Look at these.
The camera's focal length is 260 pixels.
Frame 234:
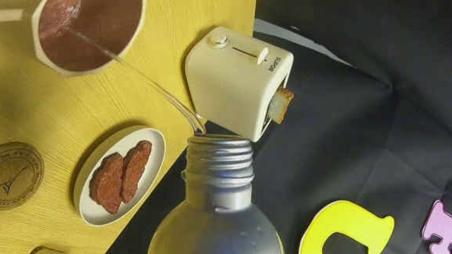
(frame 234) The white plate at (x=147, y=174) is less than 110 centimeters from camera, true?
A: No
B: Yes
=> B: Yes
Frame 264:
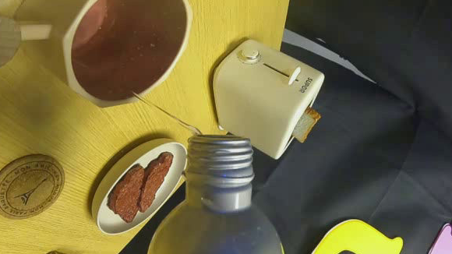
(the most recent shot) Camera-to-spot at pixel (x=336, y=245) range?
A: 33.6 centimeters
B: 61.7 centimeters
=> B: 61.7 centimeters
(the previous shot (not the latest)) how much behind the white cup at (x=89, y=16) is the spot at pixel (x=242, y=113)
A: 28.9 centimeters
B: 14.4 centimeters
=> A: 28.9 centimeters
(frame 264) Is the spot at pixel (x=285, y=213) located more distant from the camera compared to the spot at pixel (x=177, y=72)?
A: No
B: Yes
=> B: Yes
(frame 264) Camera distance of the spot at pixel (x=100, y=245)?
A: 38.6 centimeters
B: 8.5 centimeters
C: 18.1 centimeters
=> A: 38.6 centimeters
